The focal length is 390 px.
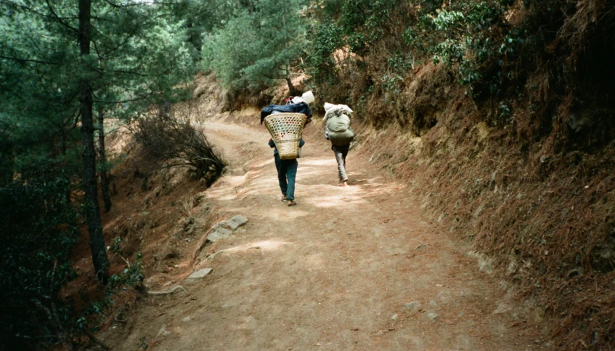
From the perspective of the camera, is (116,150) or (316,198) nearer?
(316,198)

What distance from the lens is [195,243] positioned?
8516mm

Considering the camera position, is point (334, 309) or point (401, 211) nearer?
point (334, 309)

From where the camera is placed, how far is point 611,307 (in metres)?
3.14

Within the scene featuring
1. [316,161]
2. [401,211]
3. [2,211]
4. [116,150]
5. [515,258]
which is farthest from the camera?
[116,150]

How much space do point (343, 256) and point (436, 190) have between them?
2520mm

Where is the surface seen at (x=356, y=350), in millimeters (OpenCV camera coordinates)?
(497, 1761, 3932)

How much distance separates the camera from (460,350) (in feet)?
11.9

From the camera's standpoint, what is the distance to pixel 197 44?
4159cm

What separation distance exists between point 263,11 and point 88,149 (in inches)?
538

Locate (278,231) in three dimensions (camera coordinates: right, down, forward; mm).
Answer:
(-534, 1027, 7180)

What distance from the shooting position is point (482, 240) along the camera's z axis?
528 centimetres

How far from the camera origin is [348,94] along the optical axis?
51.6ft

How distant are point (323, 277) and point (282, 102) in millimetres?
19104

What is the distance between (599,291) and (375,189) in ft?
19.0

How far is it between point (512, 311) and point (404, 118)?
23.4 ft

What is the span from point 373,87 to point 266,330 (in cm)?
1011

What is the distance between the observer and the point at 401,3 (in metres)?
12.0

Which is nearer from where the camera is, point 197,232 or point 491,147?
point 491,147

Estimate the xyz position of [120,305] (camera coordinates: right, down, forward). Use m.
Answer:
(-2.89, 2.01, 6.06)

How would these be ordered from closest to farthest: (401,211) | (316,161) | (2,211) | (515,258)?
(515,258) < (2,211) < (401,211) < (316,161)

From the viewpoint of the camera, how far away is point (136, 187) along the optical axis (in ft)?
74.2

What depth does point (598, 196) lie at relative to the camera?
12.8 feet
